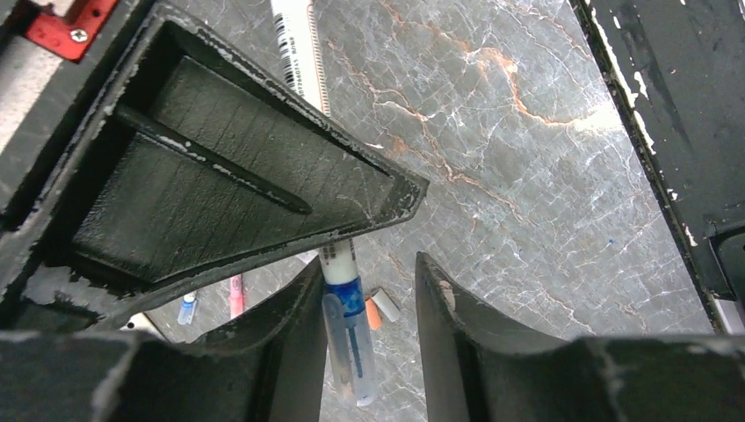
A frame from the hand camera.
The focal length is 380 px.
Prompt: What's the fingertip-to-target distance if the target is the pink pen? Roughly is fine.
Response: Around 0.29 m, I'd say.

